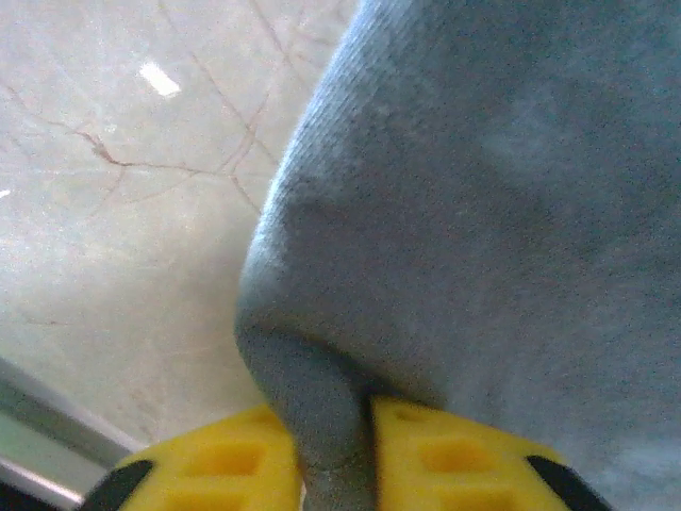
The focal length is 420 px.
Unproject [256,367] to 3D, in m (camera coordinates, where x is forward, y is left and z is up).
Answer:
(0.069, 0.013, -0.018)

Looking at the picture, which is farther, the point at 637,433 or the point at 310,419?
the point at 637,433

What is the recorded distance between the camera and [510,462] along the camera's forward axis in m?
0.061

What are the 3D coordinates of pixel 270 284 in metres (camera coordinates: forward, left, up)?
(0.065, 0.010, -0.004)

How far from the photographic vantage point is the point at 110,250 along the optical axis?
72mm

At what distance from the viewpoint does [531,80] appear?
0.056m

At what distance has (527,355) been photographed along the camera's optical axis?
7.9 centimetres

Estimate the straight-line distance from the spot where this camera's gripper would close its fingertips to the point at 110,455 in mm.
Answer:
58

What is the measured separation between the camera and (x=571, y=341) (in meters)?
0.078

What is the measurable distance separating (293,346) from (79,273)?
0.041 m

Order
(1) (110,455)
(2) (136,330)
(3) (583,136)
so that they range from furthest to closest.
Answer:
(1) (110,455) > (2) (136,330) > (3) (583,136)

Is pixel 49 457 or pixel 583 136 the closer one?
pixel 583 136

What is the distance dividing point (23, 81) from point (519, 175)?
0.236 feet

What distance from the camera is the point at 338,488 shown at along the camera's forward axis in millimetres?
76

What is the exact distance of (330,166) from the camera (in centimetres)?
5.9

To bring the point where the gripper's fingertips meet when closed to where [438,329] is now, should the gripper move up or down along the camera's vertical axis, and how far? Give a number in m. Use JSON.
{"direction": "up", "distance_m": 0.022}

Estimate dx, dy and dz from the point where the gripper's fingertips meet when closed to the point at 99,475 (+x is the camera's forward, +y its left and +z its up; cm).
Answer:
(1.4, 6.2, -2.1)

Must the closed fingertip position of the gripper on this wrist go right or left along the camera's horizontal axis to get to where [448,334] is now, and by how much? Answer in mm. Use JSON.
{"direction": "right", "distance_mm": 20}

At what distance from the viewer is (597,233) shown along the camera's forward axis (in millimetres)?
67

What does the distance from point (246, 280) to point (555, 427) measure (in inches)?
2.87

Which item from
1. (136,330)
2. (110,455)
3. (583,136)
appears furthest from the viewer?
(110,455)

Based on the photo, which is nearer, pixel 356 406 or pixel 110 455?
pixel 356 406

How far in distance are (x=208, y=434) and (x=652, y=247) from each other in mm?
80

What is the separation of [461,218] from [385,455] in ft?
0.126

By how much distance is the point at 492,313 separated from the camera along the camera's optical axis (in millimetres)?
74

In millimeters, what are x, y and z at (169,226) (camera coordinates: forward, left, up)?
(69, 27, 5)
